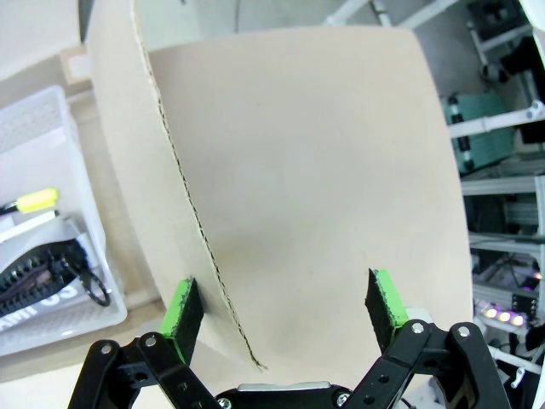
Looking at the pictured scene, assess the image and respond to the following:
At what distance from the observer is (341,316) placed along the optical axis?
1.266 ft

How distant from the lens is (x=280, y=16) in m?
1.218

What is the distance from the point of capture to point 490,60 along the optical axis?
1.774 metres

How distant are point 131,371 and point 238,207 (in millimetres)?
261

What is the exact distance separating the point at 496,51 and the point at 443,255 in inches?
91.75

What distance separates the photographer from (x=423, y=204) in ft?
1.387

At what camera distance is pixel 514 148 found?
1.565 m

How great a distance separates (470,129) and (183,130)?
4.287ft

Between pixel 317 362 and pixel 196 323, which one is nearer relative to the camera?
pixel 196 323

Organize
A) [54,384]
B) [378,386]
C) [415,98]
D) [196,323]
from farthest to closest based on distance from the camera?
[415,98] > [54,384] > [196,323] > [378,386]

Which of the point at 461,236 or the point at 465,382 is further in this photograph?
the point at 461,236

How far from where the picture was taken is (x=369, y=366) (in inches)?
15.93

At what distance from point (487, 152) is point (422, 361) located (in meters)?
1.830

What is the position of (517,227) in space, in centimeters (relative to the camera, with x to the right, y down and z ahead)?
(139.1, 9.1, 138.0)

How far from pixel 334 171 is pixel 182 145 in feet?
0.602

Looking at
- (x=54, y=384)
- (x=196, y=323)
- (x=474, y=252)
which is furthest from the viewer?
(x=474, y=252)

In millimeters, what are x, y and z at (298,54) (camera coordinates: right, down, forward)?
(32, -200, 361)

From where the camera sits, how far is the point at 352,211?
1.265 feet

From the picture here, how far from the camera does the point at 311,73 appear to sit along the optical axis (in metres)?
0.366

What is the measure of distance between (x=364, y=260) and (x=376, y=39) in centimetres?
32.2

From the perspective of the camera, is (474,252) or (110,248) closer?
(110,248)

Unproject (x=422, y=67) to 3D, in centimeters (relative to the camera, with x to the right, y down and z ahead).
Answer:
(24.1, -23.1, 42.3)

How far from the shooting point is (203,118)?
0.329m
